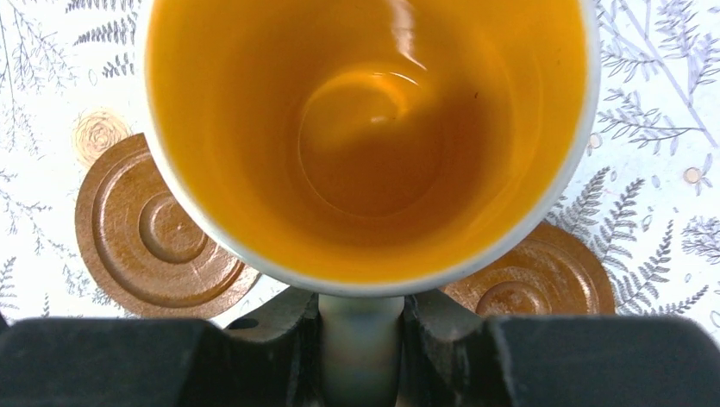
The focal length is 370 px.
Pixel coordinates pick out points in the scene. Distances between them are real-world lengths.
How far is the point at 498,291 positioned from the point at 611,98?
4.69 inches

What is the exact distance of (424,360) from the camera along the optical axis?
6.2 centimetres

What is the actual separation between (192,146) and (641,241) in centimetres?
23.0

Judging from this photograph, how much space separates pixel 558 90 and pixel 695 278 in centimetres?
20.6

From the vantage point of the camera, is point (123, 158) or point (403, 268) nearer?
point (403, 268)

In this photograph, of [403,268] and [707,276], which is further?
[707,276]

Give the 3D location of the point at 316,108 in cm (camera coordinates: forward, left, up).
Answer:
(14.8, 1.7, 3.8)

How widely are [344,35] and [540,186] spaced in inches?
3.50

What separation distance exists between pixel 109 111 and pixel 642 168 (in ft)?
0.98

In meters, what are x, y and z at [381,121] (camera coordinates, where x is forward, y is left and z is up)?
(0.147, -0.009, 0.032)

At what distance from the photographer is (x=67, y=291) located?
0.745 ft

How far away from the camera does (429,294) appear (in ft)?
0.30

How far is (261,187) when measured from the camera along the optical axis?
9.9 cm

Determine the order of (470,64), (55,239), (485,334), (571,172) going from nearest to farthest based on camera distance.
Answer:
1. (485,334)
2. (571,172)
3. (470,64)
4. (55,239)

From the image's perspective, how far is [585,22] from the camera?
0.07 metres

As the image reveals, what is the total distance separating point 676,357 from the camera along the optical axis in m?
0.03

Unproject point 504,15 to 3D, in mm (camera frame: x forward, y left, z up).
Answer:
(88, -34, 45)

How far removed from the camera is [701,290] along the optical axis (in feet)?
0.67

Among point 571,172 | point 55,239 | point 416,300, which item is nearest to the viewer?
point 571,172

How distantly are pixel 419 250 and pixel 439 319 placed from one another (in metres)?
0.01

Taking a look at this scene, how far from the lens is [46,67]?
0.701 ft

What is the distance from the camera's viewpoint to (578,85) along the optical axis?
0.225ft

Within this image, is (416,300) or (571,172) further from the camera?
(416,300)
